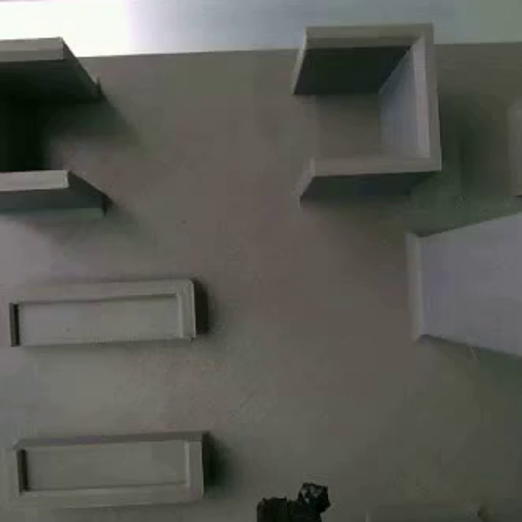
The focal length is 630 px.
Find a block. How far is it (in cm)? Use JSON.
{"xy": [142, 469], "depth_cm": 18.4}
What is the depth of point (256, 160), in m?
0.194
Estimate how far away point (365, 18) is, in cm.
20.1
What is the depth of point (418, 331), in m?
0.194
